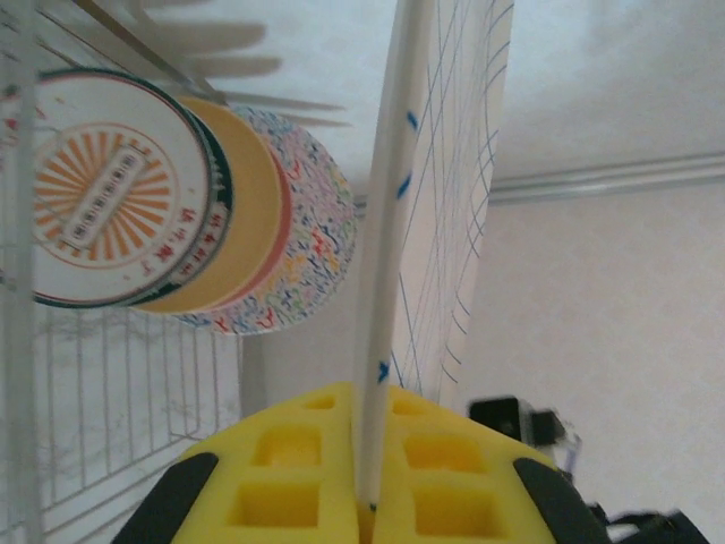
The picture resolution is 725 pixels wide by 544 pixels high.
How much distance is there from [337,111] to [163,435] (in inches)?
17.39

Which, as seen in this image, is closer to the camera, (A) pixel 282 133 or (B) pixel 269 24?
(B) pixel 269 24

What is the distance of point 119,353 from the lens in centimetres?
47.0

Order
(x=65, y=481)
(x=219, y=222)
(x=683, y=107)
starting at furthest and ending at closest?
(x=683, y=107) > (x=65, y=481) > (x=219, y=222)

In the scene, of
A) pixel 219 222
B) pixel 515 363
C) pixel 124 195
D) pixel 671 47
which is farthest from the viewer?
pixel 515 363

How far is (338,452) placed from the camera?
65mm

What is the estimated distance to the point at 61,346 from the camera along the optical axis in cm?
40.2

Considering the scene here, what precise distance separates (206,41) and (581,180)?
23.12 inches

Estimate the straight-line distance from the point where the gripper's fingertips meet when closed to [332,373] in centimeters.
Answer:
68.2

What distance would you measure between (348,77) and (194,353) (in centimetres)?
40.6

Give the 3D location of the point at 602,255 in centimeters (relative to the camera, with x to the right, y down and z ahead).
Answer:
(38.5, -2.3, 70.4)

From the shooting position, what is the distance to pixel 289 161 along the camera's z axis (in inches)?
20.20

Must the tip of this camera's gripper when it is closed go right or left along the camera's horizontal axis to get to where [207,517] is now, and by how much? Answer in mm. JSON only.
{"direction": "left", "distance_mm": 19}

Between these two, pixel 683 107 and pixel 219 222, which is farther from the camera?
pixel 683 107

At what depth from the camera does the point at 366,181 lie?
73.6 centimetres

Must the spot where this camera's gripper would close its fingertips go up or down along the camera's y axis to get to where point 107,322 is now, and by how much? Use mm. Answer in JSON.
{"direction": "down", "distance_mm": 25}

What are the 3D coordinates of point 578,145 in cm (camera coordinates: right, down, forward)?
(31.0, -17.8, 62.9)

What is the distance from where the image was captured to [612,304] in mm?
685

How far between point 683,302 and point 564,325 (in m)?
0.17

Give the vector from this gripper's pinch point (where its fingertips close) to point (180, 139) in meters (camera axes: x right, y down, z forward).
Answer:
(-0.139, -0.129, 0.243)

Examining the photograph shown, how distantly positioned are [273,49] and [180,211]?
0.20m

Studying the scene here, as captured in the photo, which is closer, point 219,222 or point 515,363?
point 219,222

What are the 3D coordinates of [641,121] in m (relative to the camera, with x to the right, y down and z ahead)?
(0.364, -0.192, 0.569)

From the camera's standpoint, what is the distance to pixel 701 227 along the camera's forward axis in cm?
68.0

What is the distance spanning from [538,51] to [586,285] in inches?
15.82

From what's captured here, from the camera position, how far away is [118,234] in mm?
333

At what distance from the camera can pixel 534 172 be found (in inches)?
28.27
